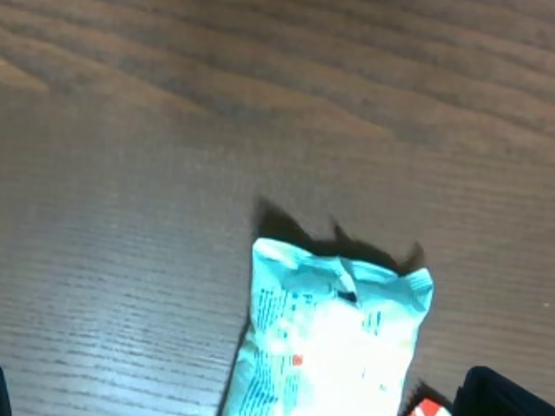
### Measure the gap from the fingertips to the packet seen at [336, 310]. Roughly is fine.
Right now, the packet seen at [336, 310] is 14 cm from the gripper tips.

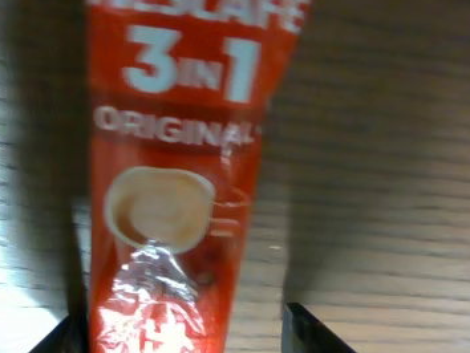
### Measure the gap from the fingertips to the red snack packet seen at [198, 12]. Roughly is fine.
Right now, the red snack packet seen at [198, 12] is 7 cm from the gripper tips.

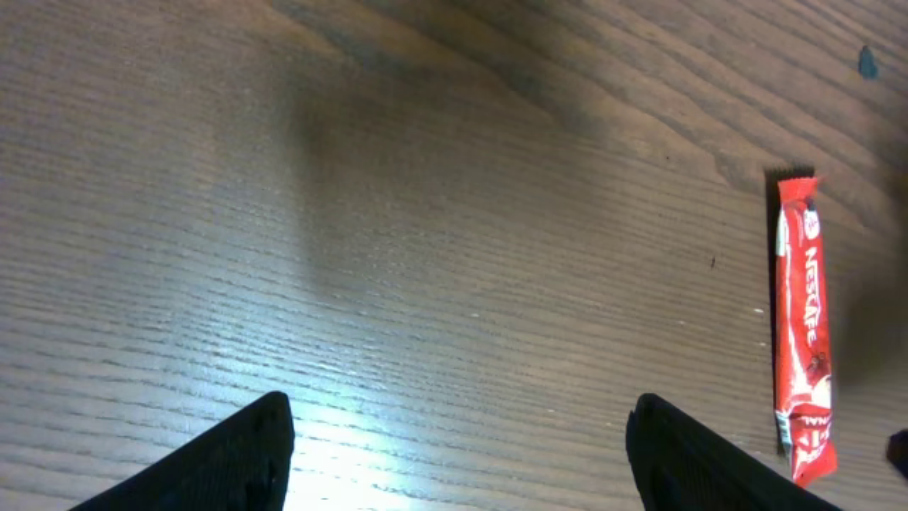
### Measure the gap from the fingertips to the red packet seen at [802, 312]. Roughly is fine.
Right now, the red packet seen at [802, 312] is 21 cm from the gripper tips.

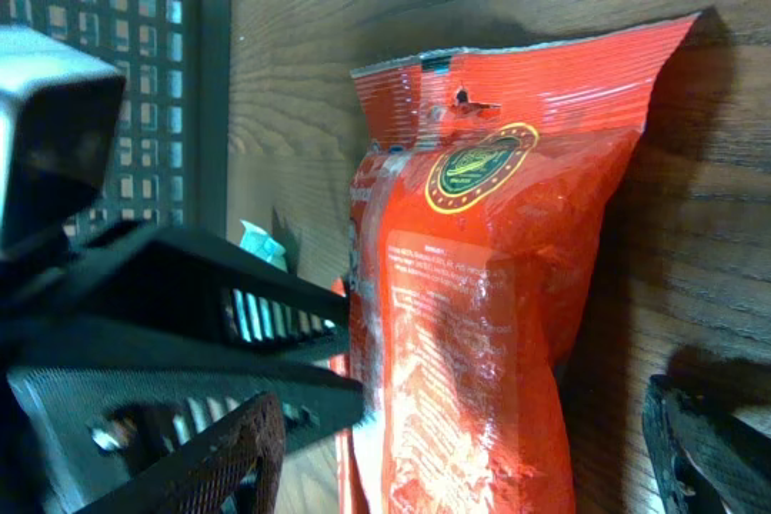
### Measure the gap from the fingertips to the packet seen at [506, 127]. Roughly is fine.
Right now, the packet seen at [506, 127] is 7 cm from the gripper tips.

